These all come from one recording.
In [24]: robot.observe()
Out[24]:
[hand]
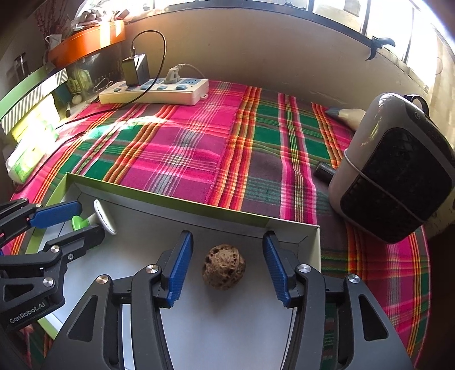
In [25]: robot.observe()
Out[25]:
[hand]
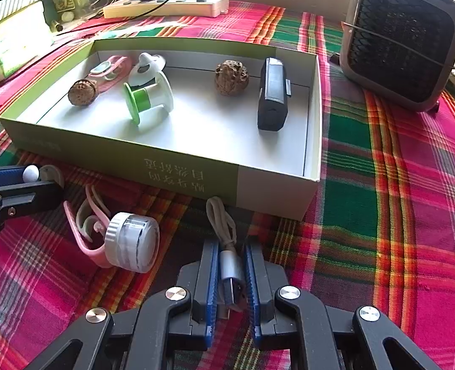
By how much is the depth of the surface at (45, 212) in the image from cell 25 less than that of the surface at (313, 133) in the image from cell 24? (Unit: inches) 4.0
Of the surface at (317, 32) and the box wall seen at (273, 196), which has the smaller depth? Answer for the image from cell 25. box wall seen at (273, 196)
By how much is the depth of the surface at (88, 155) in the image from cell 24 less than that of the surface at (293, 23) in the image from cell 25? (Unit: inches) 6.8
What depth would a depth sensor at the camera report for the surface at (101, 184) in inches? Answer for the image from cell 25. 6.0
